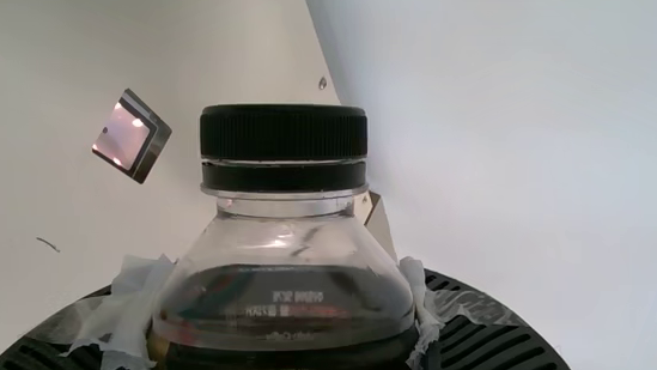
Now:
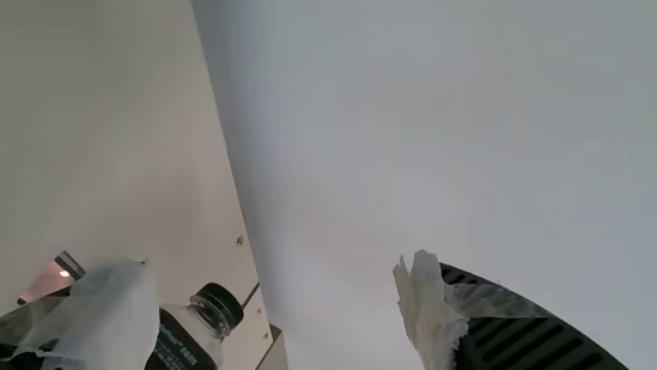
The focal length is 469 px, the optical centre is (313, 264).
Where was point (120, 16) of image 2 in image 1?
out of view
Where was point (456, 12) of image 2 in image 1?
out of view
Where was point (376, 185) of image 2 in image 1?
out of view
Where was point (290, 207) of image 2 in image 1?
[375, 26]
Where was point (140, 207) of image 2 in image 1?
[202, 34]
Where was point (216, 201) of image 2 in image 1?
[288, 28]
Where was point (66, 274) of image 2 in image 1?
[139, 124]
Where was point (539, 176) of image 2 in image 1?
out of view
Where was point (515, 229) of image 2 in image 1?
out of view
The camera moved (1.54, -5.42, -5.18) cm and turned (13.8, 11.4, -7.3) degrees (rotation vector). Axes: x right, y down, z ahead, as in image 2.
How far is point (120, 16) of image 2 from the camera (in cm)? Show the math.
Same point in image 1: out of view, so can't triangulate
Depth by eye ≈ 31.3 cm
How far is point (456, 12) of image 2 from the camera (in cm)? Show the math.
Same point in image 1: out of view, so can't triangulate
Depth by eye ≈ 32.8 cm
